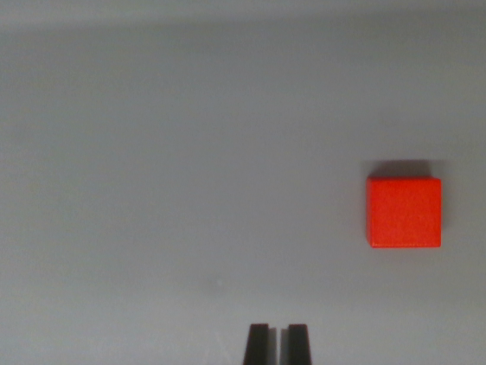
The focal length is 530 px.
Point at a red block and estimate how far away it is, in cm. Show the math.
Pixel: (404, 205)
Endpoints: (367, 212), (440, 212)
Span in pixels = 440 - 367 = 73 px
True span ≈ 4.6 cm
Depth = focal length × true span / span in pixels = 530 × 4.6 / 73 = 33.4 cm
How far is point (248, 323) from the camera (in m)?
0.36
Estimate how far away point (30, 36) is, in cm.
35.3
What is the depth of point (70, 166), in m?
0.36
